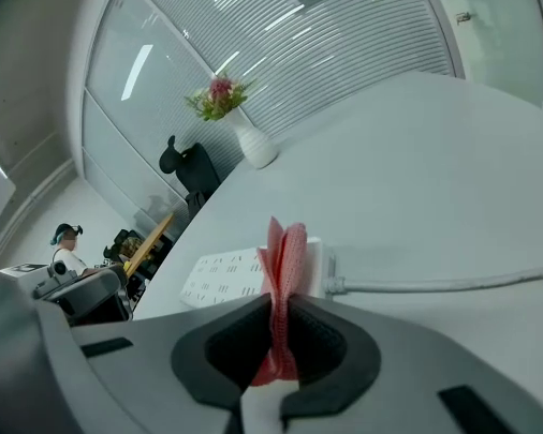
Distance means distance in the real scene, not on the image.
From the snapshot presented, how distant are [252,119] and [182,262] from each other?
84.0cm

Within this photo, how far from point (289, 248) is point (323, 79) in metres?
0.89

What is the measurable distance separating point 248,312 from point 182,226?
2297 mm

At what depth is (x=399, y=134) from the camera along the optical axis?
0.21m

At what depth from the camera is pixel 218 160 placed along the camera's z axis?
1.17 meters

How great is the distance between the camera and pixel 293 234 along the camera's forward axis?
111 mm

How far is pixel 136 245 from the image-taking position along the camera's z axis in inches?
95.60

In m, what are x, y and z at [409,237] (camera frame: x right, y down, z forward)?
(0.125, 0.019, 0.118)

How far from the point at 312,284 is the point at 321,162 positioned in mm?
265

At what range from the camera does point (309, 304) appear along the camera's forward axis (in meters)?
0.09

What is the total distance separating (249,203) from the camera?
0.39 metres

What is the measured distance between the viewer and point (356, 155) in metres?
0.25

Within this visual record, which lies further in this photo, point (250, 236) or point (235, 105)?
point (235, 105)

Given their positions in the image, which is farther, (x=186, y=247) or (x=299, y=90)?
(x=299, y=90)

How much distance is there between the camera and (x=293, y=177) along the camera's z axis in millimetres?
344

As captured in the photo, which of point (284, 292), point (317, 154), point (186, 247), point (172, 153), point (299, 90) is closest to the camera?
point (284, 292)

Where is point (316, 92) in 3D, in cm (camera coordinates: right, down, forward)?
(21.6, -62.8, 67.6)
